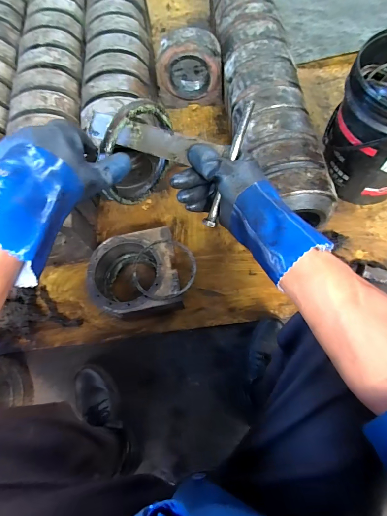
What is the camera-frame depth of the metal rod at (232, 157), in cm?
36.9
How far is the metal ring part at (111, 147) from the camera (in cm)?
47.0
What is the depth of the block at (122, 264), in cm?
85.5
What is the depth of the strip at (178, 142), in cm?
39.7
